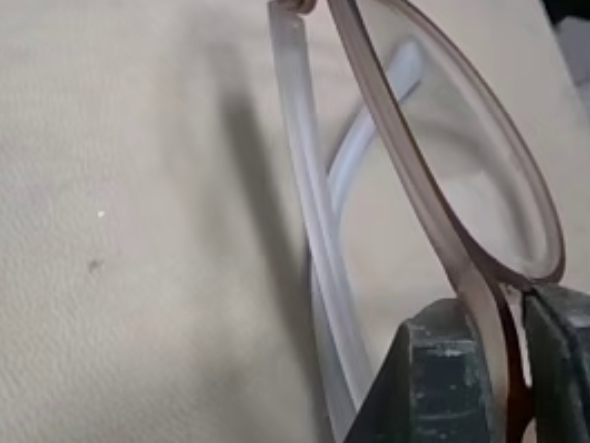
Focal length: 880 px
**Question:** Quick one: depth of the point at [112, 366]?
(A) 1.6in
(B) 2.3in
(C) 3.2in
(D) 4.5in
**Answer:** D

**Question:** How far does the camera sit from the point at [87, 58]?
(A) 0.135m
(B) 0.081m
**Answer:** A

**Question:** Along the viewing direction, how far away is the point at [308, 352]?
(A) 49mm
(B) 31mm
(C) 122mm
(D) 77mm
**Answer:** C

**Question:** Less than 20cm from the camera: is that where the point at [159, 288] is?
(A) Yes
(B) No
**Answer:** A

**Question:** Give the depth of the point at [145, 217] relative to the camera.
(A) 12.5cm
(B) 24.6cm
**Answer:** A

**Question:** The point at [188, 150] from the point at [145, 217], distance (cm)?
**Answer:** 1.3cm

